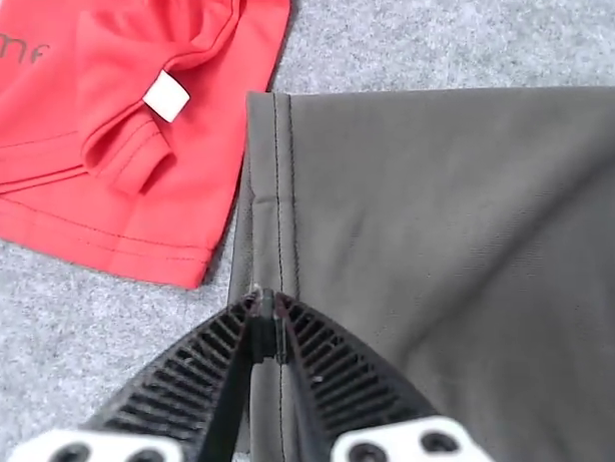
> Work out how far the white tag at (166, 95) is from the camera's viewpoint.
19.4cm
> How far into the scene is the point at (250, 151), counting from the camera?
19.8cm
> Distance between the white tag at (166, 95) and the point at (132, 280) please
8.2cm
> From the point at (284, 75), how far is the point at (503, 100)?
9.5cm
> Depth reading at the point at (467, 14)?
20.5cm
